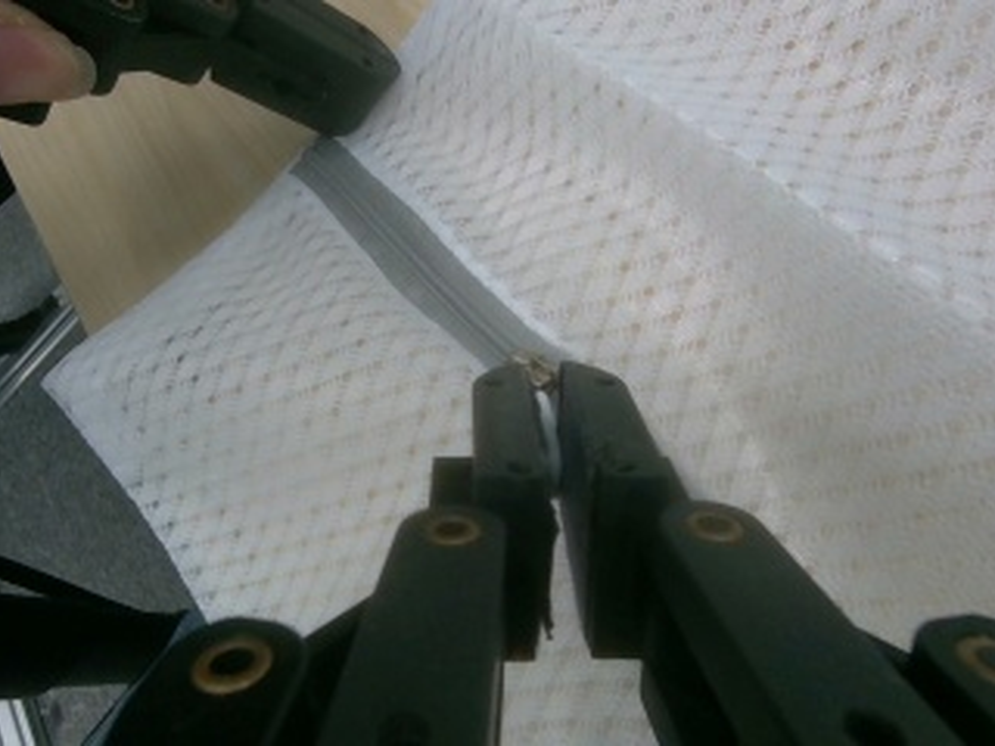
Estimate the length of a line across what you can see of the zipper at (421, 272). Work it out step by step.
True span ≈ 1.6 cm
Opposite edges: (401, 293), (446, 246)
Apparent span = √((446 - 401)² + (293 - 246)²) = 65 px
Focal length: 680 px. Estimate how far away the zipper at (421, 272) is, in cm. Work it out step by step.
Distance from the camera = focal length × true span / apparent span = 680 × 1.6 / 65 = 16.7 cm
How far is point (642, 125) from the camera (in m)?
0.15
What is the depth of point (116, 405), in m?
0.17
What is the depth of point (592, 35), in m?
0.16
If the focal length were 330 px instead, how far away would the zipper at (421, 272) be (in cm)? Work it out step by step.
Distance from the camera = focal length × true span / apparent span = 330 × 1.6 / 65 = 8.1 cm
